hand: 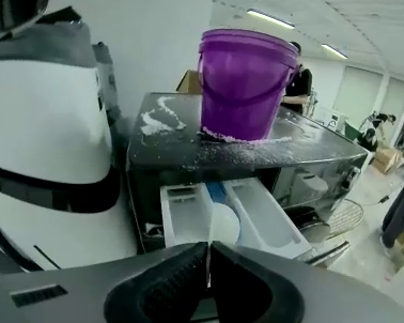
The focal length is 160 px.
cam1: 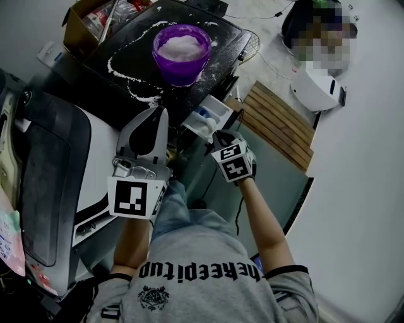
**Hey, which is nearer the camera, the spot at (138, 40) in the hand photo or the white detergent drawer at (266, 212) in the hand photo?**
white detergent drawer at (266, 212) in the hand photo

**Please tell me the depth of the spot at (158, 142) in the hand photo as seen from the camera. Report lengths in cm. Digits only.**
23.5

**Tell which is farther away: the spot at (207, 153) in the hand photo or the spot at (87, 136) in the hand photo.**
spot at (87, 136) in the hand photo

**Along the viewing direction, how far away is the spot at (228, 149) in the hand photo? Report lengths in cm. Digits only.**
23.7

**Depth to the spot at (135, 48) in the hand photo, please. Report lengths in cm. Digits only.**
116.3

